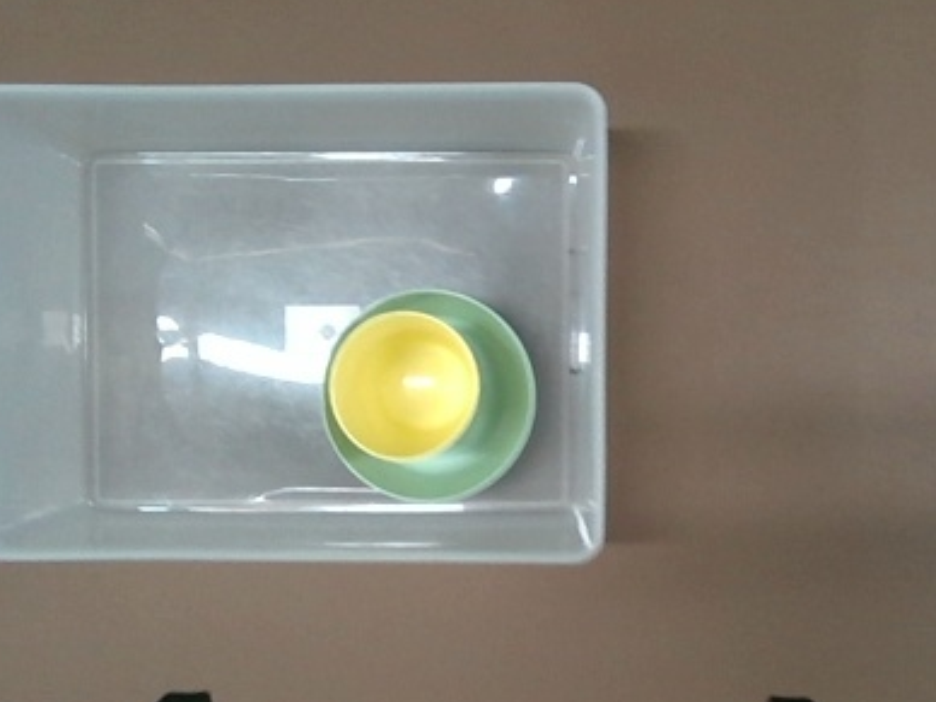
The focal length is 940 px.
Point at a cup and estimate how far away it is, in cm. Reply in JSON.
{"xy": [408, 384], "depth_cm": 50.4}
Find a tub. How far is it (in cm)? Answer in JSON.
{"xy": [13, 346], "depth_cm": 50.2}
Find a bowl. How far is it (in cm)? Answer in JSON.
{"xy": [505, 435], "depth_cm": 53.2}
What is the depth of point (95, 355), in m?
0.567
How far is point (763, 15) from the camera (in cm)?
56.7
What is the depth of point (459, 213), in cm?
56.7
